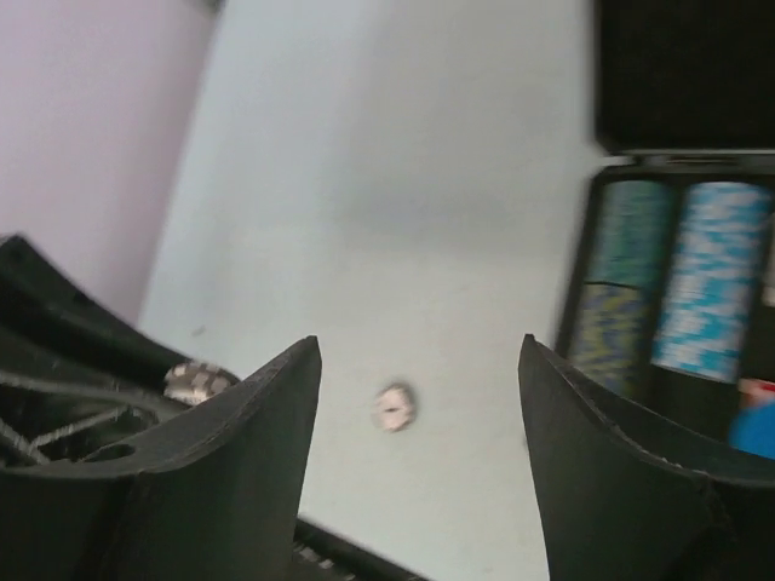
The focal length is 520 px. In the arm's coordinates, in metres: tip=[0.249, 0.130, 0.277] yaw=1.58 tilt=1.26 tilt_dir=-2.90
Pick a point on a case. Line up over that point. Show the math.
Case: at (763, 93)
Going straight down, the gripper lands at: (648, 406)
Error right in the picture ≈ 0.101 m
Error up in the picture ≈ 0.171 m
Picture right, in the arm's axes = (cos(yaw), sin(yaw)) = (cos(1.58), sin(1.58)) = (-0.009, 1.000)
Picture up, in the arm's axes = (-sin(yaw), cos(yaw)) = (-1.000, -0.009)
Move = error right × picture right + error up × picture up = 0.101 × (-0.009, 1.000) + 0.171 × (-1.000, -0.009) = (-0.172, 0.099) m
Goal = tip + move = (0.249, 0.130) + (-0.172, 0.099) = (0.077, 0.229) m
Distance to move = √((-0.172)² + 0.099²) = 0.198 m
Lined up before moving (within 0.02 m)? 0.198 ≥ 0.02, so no
